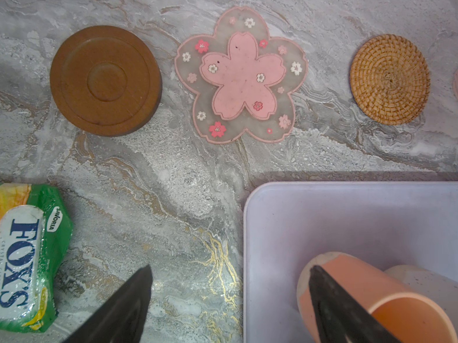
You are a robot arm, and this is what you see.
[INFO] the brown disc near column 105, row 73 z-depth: 21 centimetres
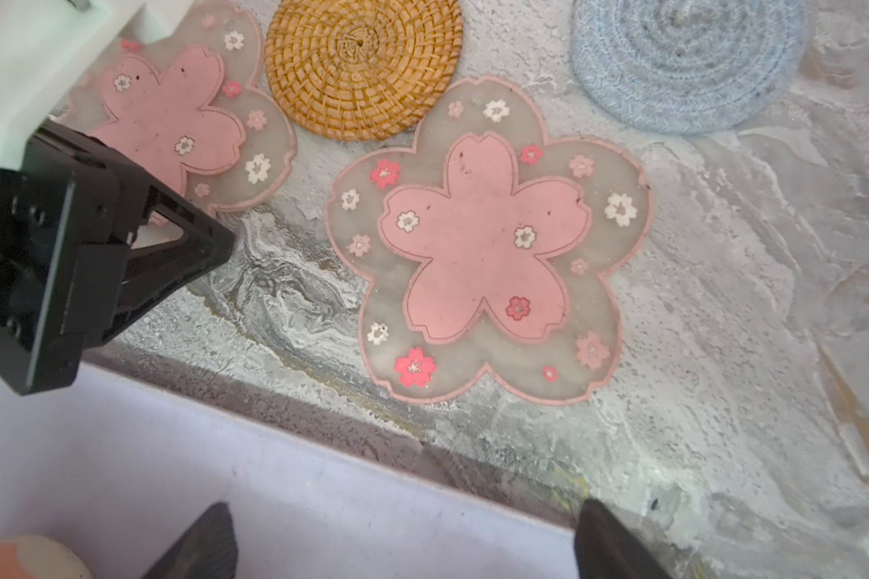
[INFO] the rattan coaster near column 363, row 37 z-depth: 24 centimetres
